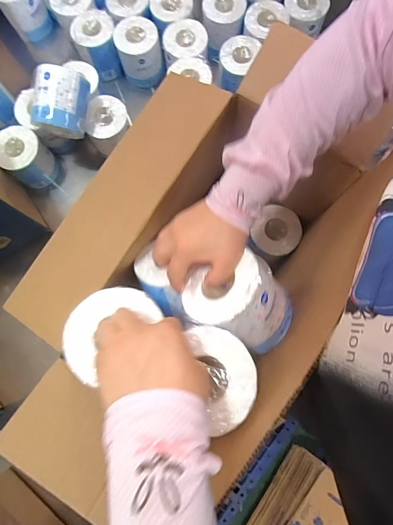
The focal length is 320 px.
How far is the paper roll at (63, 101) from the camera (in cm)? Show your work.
Endpoints: (60, 66), (60, 137)
Actual size ≈ 14.3 cm
Size in pixels = 137 − 66 = 71 px
Distance from the camera = focal length × actual size / size in pixels = 320 × 14.3 / 71 = 64.5 cm
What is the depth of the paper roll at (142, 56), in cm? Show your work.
Endpoints: (129, 17), (153, 88)
Actual size ≈ 18.4 cm
Size in pixels = √((153 − 129)² + (88 − 17)²) = 75 px
Distance from the camera = focal length × actual size / size in pixels = 320 × 18.4 / 75 = 78.5 cm
